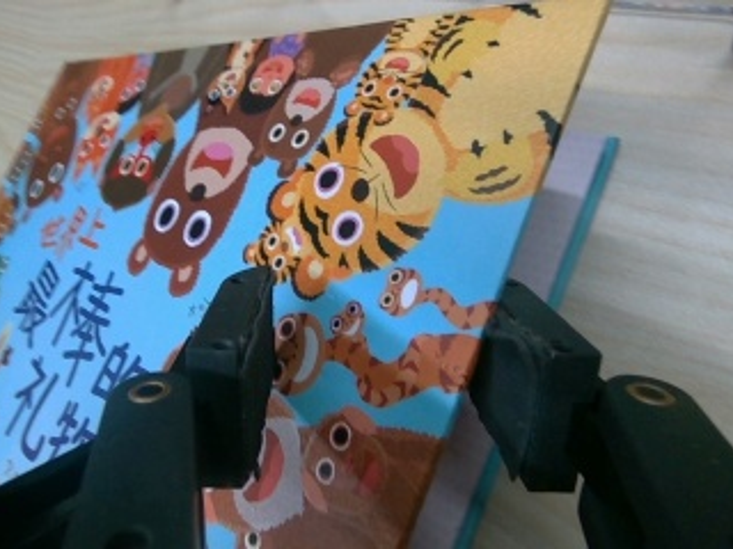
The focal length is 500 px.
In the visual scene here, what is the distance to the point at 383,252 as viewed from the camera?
0.10 meters

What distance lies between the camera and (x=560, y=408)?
0.233ft

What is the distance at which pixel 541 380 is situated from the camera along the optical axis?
70 mm

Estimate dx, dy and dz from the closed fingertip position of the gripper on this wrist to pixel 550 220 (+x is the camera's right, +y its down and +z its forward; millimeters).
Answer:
(51, -21, 29)

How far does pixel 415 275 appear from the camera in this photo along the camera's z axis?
0.09 meters

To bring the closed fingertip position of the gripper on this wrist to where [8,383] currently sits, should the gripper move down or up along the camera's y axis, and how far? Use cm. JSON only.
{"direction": "down", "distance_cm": 3.4}

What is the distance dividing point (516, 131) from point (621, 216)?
0.06 meters

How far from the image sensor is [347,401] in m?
0.09

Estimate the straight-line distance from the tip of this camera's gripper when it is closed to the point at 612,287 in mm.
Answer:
65

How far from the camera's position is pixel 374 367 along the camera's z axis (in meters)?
0.09

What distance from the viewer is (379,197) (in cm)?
9.8

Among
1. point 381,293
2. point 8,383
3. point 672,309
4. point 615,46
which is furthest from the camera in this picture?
point 8,383

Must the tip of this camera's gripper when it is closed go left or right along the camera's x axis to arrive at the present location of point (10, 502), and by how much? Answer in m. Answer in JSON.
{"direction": "left", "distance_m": 0.040}

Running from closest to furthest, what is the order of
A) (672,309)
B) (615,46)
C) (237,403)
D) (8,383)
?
(237,403), (672,309), (615,46), (8,383)

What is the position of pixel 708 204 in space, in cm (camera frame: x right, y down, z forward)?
(8.3, -1.7, 12.9)

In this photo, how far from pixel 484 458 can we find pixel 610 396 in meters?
0.05

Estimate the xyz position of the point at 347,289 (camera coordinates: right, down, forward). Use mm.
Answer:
(-4, 3, 96)

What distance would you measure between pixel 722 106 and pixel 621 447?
11.3 centimetres

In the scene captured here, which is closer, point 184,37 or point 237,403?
point 237,403

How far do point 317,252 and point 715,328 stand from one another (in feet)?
0.30

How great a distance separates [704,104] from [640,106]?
14mm

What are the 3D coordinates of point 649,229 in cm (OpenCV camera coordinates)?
(7.1, -1.1, 13.2)

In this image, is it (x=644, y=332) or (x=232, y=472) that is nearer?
(x=232, y=472)

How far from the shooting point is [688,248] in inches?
5.01

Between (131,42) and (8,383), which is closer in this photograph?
(8,383)

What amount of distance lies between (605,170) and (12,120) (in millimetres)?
313

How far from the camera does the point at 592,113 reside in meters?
0.15
